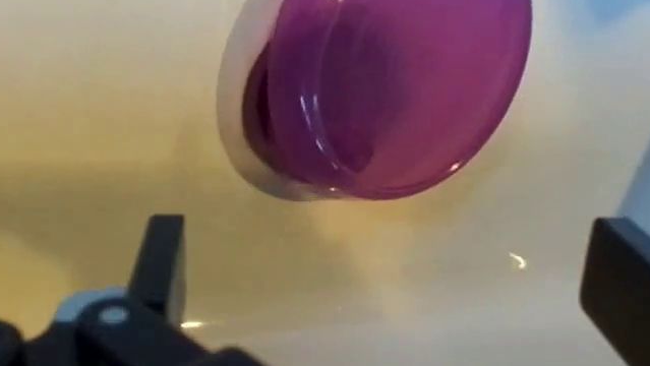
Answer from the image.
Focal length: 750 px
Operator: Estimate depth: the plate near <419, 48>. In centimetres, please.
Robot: ~43.4 cm.
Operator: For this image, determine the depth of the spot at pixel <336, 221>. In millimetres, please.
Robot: ~504 mm.
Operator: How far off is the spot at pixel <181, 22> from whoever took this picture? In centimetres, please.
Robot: ~38.0 cm.
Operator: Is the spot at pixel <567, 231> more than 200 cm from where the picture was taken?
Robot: No.
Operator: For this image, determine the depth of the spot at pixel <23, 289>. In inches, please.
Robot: ~16.3 in.
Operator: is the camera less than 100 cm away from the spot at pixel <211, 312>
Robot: Yes.
